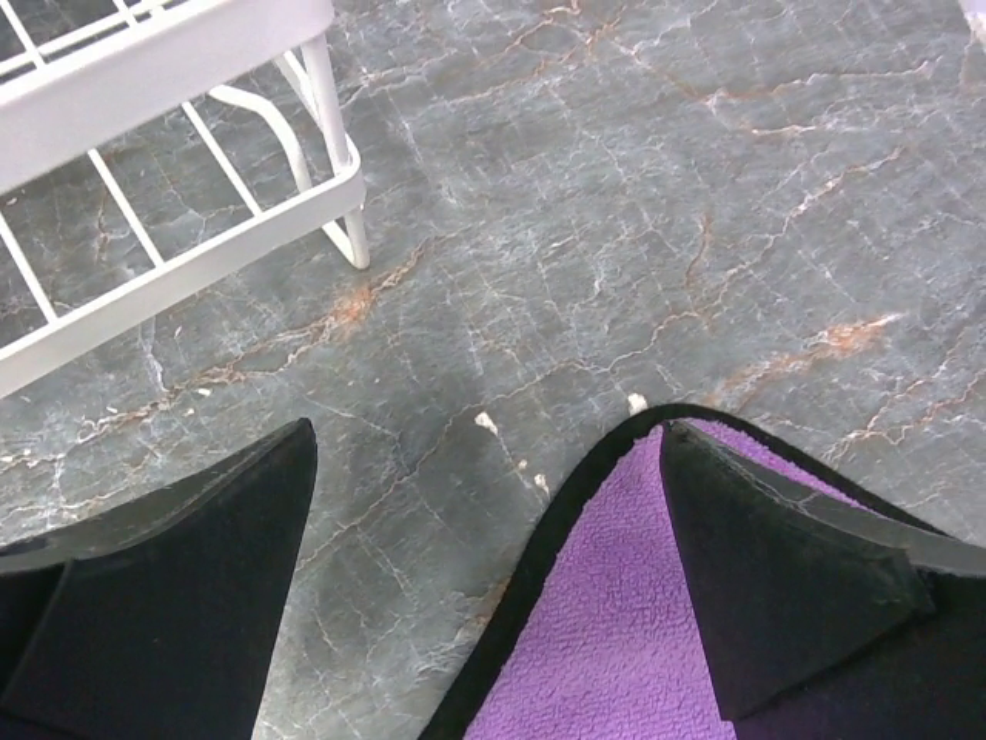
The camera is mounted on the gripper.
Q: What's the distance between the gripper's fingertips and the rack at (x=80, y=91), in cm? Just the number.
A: 10.3
